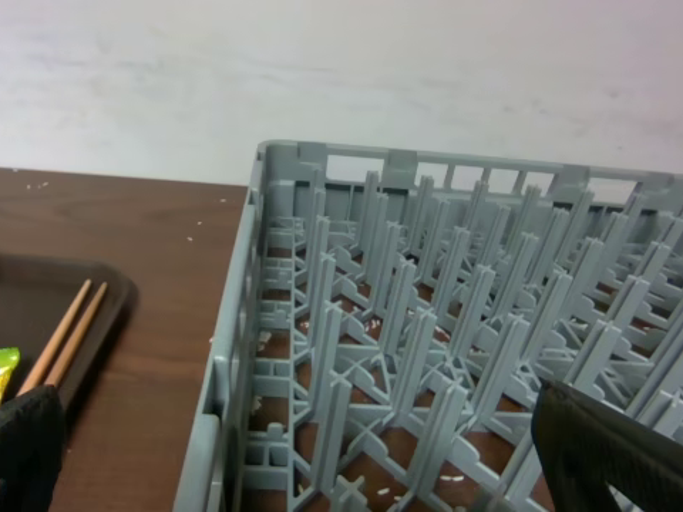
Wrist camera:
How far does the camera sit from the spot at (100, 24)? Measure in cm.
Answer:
48.8 cm.
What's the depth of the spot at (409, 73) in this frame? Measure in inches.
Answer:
21.3 in.
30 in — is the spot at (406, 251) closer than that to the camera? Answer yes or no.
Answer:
Yes.
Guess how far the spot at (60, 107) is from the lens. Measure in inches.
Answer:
20.8 in.
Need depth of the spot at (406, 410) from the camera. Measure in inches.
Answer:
11.4 in.
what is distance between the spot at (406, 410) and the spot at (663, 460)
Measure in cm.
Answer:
23.2 cm.
